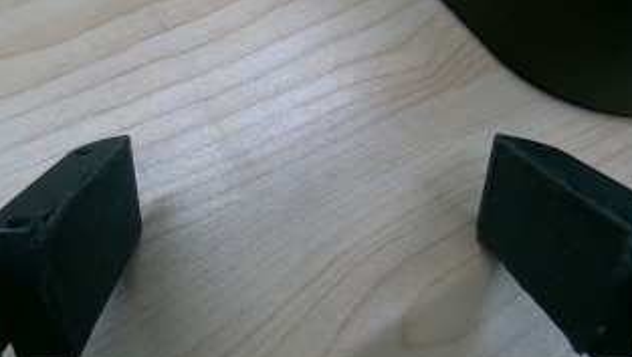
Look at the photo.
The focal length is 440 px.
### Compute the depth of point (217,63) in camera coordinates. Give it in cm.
Approximately 12 centimetres.

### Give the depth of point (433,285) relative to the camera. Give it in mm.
Roughly 97 millimetres.

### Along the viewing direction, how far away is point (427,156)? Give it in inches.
Roughly 4 inches.

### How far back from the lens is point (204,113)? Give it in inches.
It's 4 inches away.

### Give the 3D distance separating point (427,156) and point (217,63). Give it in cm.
Straight line: 6 centimetres.

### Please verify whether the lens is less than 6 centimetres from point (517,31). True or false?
false

